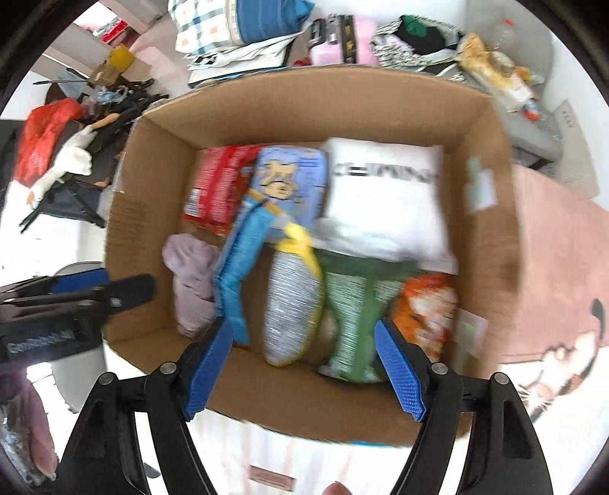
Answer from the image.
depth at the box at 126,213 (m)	0.169
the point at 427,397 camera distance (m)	0.059
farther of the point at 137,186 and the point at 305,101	point at 137,186
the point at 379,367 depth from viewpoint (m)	0.168
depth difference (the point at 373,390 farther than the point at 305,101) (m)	0.031
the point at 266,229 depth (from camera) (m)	0.182
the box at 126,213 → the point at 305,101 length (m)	0.182
